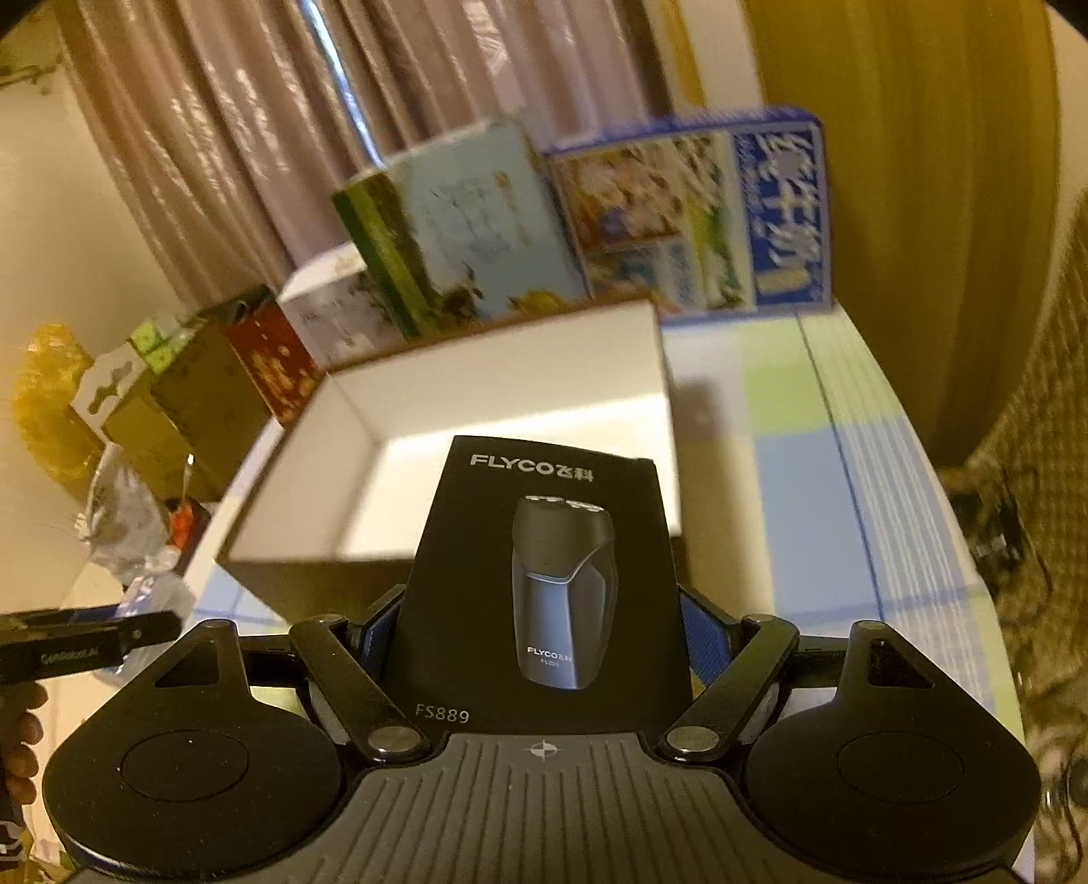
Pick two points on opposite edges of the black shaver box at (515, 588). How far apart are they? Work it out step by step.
True size ≈ 6.7 cm
Edges: (407, 587), (677, 590)
Size in the image = sqrt((677 - 407)^2 + (590 - 587)^2) = 270 px
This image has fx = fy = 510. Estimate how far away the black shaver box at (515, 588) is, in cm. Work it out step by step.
Distance = focal length * true size / size in the image = 510 * 6.7 / 270 = 12.7 cm
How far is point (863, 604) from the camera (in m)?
0.283
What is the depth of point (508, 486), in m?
0.148
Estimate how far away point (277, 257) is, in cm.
136.2
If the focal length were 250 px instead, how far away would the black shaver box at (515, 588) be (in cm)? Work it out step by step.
Distance = focal length * true size / size in the image = 250 * 6.7 / 270 = 6.2 cm
